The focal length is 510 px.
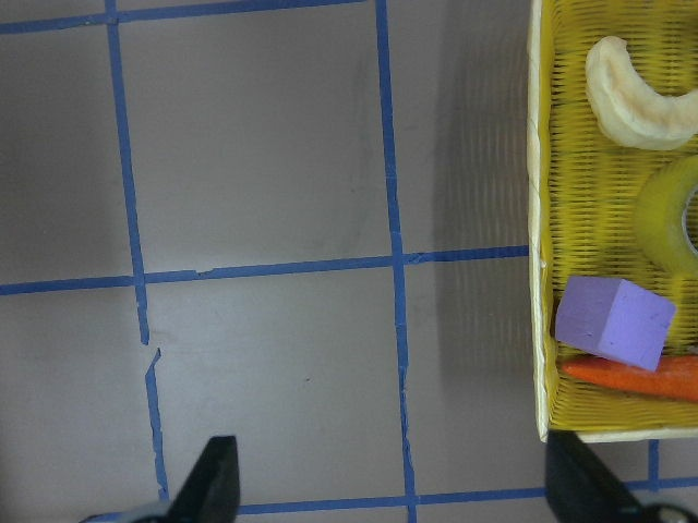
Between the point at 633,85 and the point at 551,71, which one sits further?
the point at 551,71

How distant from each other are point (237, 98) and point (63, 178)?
0.579 feet

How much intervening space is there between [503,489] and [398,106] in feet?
1.23

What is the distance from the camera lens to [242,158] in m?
0.46

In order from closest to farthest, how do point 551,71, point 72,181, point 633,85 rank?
point 633,85
point 551,71
point 72,181

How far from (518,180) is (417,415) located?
0.780ft

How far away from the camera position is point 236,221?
465 mm

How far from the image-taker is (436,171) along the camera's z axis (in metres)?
0.46

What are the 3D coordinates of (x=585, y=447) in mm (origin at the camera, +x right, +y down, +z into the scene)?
(61, 48, 132)

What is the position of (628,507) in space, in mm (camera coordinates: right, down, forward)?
(61, 53, 110)

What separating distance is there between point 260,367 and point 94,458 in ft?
0.61

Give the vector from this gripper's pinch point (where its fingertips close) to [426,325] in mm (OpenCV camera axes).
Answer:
(59, 0, 310)

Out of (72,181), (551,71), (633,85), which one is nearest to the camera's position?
(633,85)

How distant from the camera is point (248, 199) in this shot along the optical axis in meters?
0.46

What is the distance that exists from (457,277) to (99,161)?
1.129 ft

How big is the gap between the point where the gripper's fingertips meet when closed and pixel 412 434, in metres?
0.34

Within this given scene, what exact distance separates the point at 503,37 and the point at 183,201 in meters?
0.32

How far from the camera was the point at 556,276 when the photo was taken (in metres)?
0.45

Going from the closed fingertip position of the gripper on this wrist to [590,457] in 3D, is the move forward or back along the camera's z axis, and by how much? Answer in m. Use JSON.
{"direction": "back", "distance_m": 0.034}

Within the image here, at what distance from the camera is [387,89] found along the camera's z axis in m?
0.45

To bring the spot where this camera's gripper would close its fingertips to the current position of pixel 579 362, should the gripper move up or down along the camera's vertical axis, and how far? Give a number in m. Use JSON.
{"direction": "down", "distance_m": 0.029}

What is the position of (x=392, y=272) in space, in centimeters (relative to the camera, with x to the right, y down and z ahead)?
(3.8, 0.9, 46.6)

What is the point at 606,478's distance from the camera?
11.7 centimetres

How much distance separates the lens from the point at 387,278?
46.7 centimetres

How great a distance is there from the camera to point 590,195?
45.2cm

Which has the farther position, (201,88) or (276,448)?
(276,448)

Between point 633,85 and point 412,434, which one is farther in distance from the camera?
point 412,434
